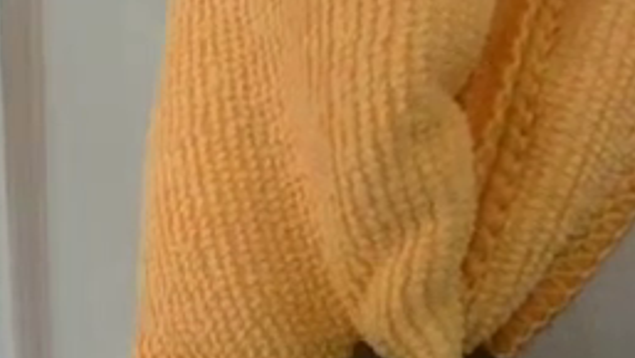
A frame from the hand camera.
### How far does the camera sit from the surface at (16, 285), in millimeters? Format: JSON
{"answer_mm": 134}

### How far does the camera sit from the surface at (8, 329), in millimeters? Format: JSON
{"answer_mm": 133}

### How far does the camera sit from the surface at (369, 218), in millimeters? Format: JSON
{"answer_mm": 99}

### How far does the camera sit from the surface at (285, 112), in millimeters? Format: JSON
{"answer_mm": 107}

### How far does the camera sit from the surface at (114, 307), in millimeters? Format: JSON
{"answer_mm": 126}

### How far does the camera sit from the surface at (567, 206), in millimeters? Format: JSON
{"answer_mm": 98}

